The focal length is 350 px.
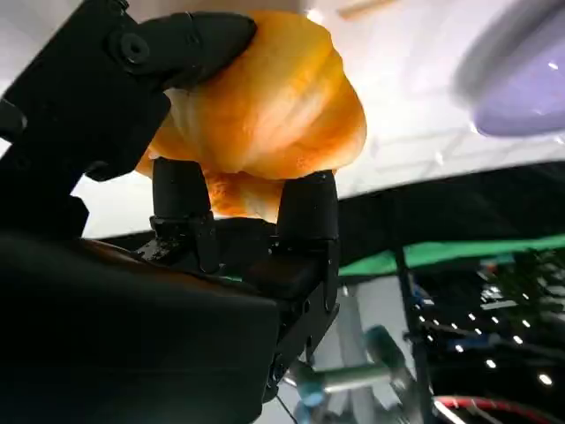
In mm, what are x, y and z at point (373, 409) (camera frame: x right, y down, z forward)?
(376, 804, 1419)

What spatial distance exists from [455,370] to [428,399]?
4940 mm

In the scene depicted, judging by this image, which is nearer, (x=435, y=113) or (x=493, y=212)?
(x=435, y=113)

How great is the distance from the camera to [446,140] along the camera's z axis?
34.6cm

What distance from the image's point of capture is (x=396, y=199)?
779mm

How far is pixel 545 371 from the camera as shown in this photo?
170.78 inches

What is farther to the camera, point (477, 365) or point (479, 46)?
point (477, 365)

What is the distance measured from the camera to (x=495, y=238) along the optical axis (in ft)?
2.477

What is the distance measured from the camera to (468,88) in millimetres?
250

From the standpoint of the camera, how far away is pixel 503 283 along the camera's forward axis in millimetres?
3493

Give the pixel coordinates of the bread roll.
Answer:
(265, 115)

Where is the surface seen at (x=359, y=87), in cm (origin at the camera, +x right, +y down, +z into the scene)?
(5.1, -8.4, 22.8)

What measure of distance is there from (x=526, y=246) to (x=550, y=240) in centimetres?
4.8

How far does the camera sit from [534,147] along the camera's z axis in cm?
40.6

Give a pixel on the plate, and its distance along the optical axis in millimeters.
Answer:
[521, 88], 236 millimeters

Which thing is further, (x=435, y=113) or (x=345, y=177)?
(x=345, y=177)

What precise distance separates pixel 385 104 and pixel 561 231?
73.2cm

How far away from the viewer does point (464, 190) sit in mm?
769

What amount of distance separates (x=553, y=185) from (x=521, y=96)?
0.661 m
